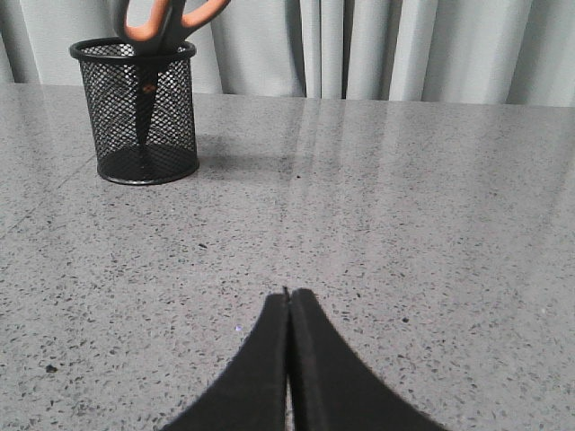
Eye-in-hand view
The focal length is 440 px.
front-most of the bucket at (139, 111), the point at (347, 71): bucket at (139, 111)
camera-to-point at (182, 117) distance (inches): 13.6
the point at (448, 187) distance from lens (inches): 14.0
